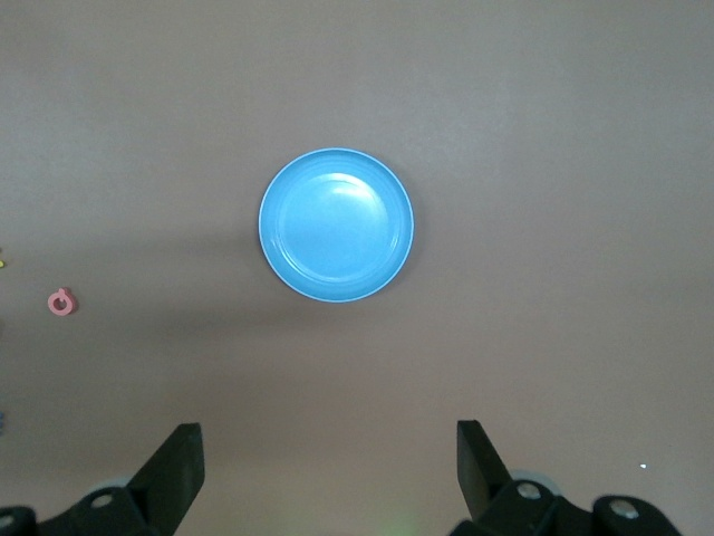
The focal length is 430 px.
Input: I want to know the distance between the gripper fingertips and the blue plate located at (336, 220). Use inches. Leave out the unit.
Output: 16.7
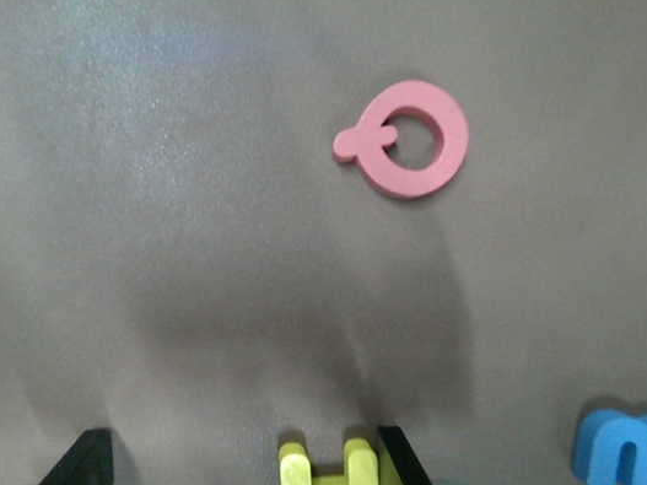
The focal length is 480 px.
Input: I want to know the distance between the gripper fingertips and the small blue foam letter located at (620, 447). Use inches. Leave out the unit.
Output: 4.6
